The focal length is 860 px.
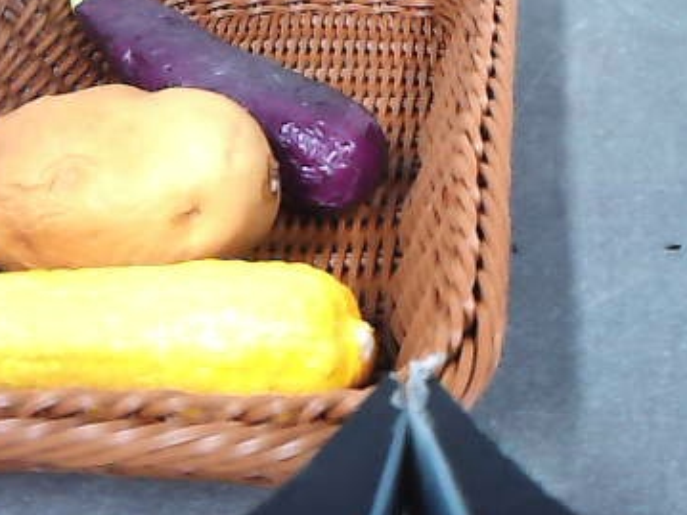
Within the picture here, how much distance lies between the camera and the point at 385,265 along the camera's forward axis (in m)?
0.274

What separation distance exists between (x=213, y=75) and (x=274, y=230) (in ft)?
0.180

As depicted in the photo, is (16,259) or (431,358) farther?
(16,259)

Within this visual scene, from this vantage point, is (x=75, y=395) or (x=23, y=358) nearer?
(x=75, y=395)

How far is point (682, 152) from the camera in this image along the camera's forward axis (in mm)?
310

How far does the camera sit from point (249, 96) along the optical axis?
276 mm

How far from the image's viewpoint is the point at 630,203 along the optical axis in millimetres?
294

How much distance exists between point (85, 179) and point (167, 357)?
56 mm

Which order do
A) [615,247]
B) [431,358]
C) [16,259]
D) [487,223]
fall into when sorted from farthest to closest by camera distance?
1. [615,247]
2. [16,259]
3. [487,223]
4. [431,358]

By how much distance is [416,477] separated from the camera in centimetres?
11.5

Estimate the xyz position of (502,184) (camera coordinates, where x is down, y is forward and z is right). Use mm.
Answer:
(-19, 218, 41)

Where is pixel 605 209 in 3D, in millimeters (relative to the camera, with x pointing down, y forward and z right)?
(-17, 294, 91)

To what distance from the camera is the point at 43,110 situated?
0.249 metres

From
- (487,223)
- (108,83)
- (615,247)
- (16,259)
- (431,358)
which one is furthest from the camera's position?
(108,83)

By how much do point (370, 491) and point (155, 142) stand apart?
0.161 m

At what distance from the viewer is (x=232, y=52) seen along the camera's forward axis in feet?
0.984

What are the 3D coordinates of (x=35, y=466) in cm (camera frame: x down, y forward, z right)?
(4.3, 18.6, -6.3)

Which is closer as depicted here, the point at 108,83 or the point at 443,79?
the point at 443,79

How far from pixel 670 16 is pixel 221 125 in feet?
0.776

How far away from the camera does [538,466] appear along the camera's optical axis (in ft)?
0.751

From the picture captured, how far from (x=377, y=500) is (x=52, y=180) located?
167 millimetres

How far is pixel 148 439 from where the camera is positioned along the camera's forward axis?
17.4cm

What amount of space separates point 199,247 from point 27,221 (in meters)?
0.045
